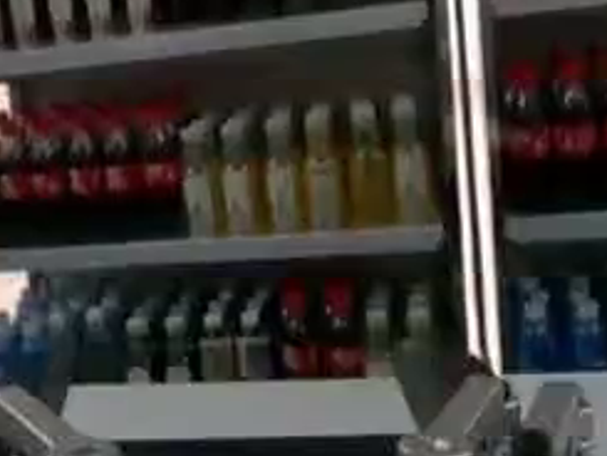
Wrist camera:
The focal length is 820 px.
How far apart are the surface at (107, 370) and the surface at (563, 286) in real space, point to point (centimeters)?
~82.6 centimeters
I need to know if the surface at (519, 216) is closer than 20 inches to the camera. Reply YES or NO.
NO
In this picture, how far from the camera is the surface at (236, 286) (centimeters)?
The surface at (236, 286) sits about 161.6 centimeters away.
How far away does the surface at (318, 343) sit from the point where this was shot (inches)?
The camera is 56.2 inches from the surface at (318, 343).
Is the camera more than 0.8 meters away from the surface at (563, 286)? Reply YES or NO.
YES
